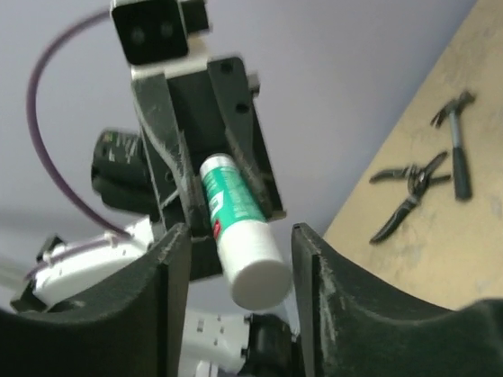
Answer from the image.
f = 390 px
Question: Determine the distance from the small hammer at [454, 106] to the glue stick at [256, 269]. Give it in cm.
Answer: 54.8 cm

Question: Which one is deeper in the image, the glue stick or the small hammer?
Answer: the small hammer

Question: Let's figure out how wide the glue stick is. Give it in cm.
Answer: 1.8 cm

